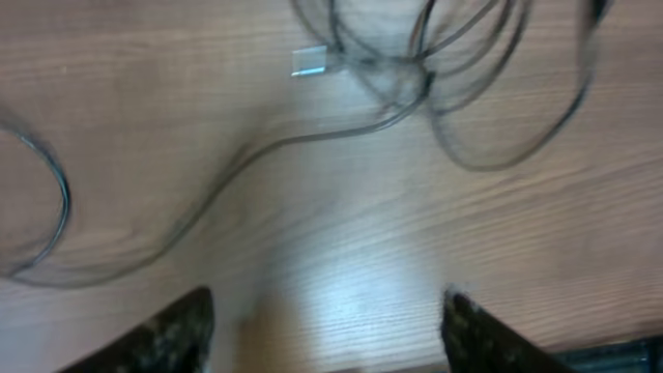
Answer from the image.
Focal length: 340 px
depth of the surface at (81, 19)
The camera is 26.5 cm from the surface at (81, 19).
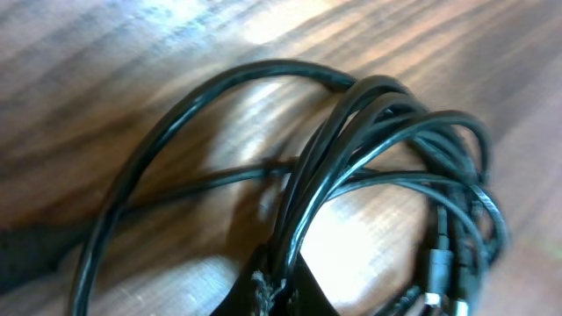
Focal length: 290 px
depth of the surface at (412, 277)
The camera is 14.1 cm from the surface at (412, 277).
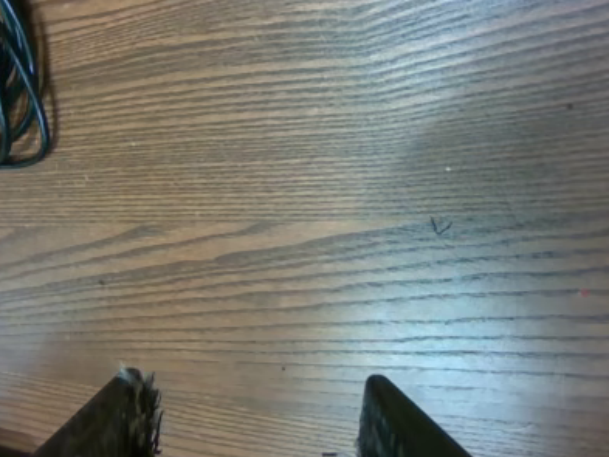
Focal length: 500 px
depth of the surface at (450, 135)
The camera is 20.7 cm from the surface at (450, 135).
